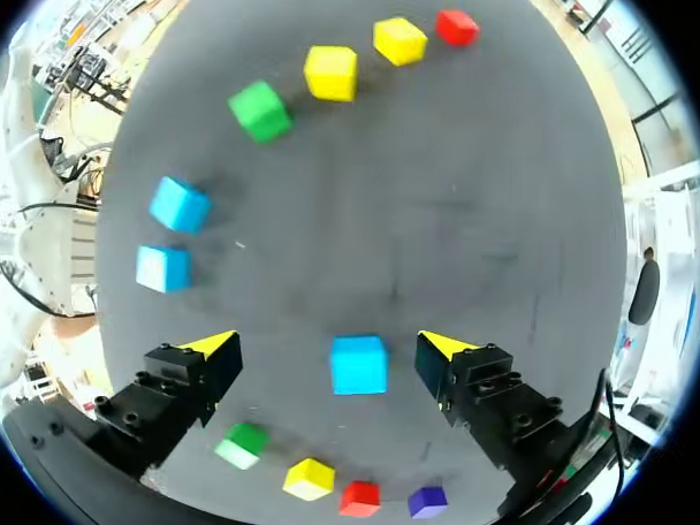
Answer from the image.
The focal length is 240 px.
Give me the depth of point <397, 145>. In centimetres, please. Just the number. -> 16.0
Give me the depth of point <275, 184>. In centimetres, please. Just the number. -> 16.2
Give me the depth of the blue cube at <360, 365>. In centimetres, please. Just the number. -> 13.5
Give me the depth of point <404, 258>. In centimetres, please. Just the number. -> 16.3
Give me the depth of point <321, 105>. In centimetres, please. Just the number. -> 16.0
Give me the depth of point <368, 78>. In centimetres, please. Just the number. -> 15.9
